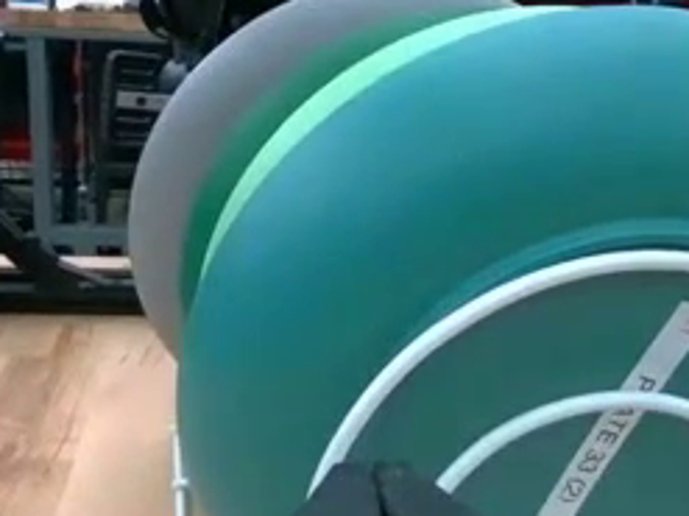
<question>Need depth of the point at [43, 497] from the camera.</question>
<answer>~45.4 cm</answer>
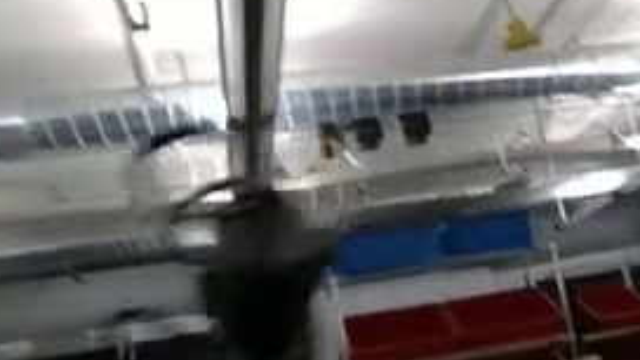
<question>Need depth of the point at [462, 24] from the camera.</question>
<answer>~393.3 cm</answer>
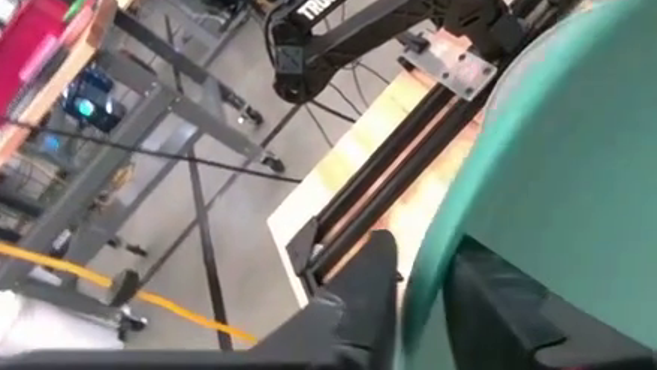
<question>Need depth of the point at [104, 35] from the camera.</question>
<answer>~188.5 cm</answer>
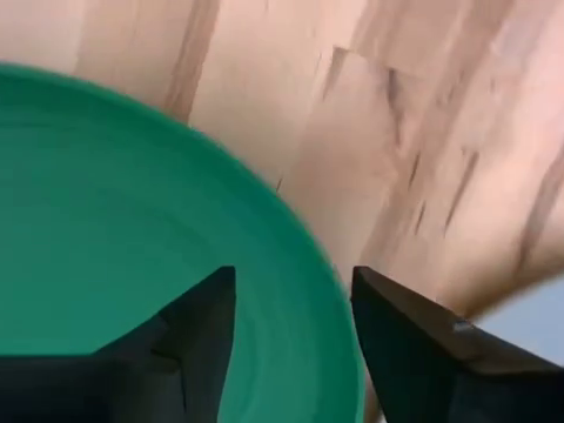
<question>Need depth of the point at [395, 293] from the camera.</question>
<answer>~8.5 cm</answer>
